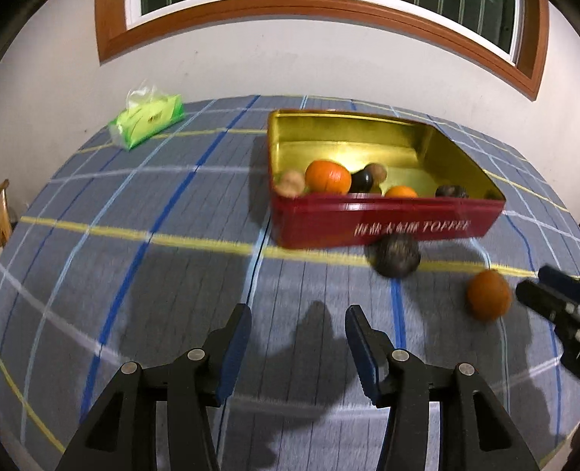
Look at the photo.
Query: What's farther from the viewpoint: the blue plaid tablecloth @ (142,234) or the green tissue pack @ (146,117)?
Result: the green tissue pack
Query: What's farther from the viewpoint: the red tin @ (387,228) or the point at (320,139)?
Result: the point at (320,139)
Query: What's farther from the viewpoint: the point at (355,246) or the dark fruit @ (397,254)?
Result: the point at (355,246)
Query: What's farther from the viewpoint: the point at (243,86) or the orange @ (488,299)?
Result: the point at (243,86)
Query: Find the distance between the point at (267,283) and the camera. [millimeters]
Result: 161 millimeters
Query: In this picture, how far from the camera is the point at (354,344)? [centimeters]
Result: 9 centimeters
